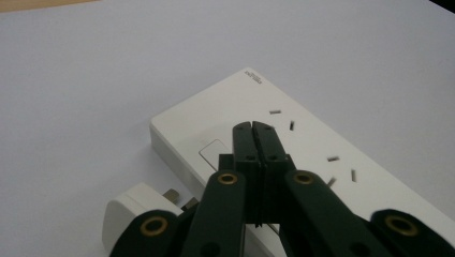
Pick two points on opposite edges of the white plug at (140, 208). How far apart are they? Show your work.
True size ≈ 3.1 cm
Edge pixels: (101, 231), (163, 196)
Size in pixels = sqrt((163 - 101)^2 + (231 - 196)^2) = 71 px
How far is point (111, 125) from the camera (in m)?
0.15
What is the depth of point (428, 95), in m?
0.23
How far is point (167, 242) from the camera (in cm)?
5.2
